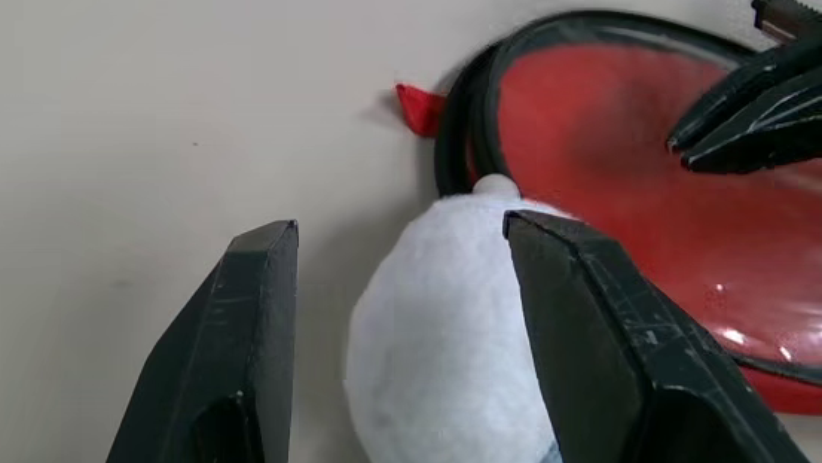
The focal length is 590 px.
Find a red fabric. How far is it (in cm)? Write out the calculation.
Location: (421, 106)
Endpoints: (401, 106), (441, 117)
Size in the image = √((441 − 401)² + (117 − 106)²) = 41 px
Physical size ≈ 1.7 cm
Distance from the camera = focal length × physical size / size in the image = 590 × 1.7 / 41 = 24.5 cm
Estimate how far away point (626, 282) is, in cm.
7.2
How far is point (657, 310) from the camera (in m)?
0.068
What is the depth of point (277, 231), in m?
0.092
